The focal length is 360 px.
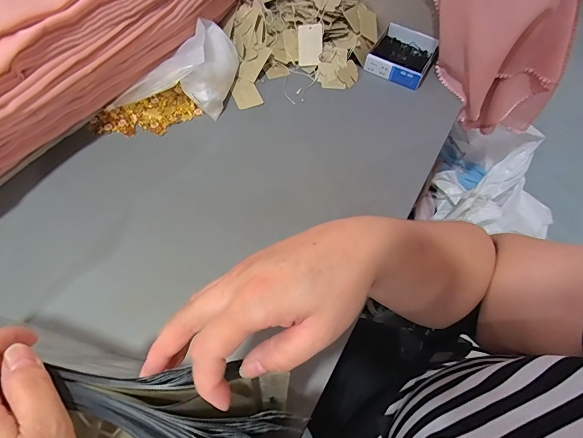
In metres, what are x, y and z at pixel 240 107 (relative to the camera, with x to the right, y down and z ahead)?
(-0.081, -0.174, 0.571)

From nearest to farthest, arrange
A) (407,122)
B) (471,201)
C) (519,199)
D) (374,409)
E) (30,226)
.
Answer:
(374,409)
(30,226)
(407,122)
(471,201)
(519,199)

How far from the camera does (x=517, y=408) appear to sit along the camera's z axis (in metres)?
0.216

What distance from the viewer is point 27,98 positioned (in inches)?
16.29

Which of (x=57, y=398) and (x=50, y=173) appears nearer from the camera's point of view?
(x=57, y=398)

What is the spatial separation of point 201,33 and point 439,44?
40.2 cm

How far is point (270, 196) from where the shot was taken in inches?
19.47

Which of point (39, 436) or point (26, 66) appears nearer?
point (39, 436)

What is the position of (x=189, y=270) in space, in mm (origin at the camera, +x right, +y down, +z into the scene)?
(-127, 64, 451)

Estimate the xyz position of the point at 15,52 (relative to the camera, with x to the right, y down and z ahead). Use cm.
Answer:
(-30.1, -18.2, 39.8)

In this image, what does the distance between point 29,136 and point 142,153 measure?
13.0 centimetres

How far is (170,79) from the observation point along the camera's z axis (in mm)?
519

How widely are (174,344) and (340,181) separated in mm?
351

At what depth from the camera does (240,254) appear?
0.465 metres

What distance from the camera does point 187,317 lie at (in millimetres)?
212

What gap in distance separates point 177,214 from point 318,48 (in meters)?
0.361

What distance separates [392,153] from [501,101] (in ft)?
0.898

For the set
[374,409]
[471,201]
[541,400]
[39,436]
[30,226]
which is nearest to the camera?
[39,436]

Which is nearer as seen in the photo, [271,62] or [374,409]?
[374,409]

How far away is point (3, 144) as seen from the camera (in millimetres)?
426

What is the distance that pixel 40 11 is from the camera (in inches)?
16.76

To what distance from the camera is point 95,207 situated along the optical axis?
0.476m

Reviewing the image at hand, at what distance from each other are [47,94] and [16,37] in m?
0.062
